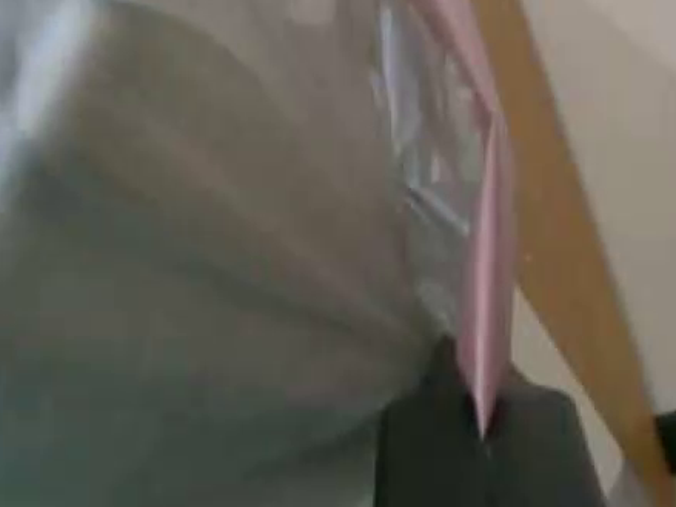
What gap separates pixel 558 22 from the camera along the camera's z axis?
628 millimetres

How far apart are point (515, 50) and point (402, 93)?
1.611 ft

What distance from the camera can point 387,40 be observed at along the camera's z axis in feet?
0.457

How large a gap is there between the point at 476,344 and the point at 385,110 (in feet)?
0.123

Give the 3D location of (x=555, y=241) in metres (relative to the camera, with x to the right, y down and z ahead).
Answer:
(0.174, -0.007, 0.584)

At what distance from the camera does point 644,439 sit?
2.192 feet

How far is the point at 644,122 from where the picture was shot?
2.051 feet

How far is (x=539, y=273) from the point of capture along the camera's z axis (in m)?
0.542

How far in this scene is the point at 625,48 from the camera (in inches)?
24.03

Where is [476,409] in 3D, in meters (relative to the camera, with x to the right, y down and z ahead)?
(0.023, 0.019, 0.121)

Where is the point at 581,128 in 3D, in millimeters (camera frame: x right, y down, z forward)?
(217, -83, 651)

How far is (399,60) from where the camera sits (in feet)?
0.455

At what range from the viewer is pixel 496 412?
0.397 feet

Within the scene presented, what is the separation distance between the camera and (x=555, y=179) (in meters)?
0.613

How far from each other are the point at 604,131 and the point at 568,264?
0.108 meters
